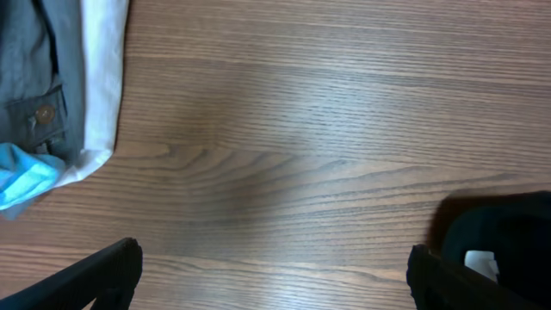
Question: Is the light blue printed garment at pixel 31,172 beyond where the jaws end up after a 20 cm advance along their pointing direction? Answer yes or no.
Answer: no

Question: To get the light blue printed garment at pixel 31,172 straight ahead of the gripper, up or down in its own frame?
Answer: down

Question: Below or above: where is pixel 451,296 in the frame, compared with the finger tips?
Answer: below

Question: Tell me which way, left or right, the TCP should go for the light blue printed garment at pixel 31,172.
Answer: left

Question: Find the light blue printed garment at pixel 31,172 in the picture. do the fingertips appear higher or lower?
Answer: lower

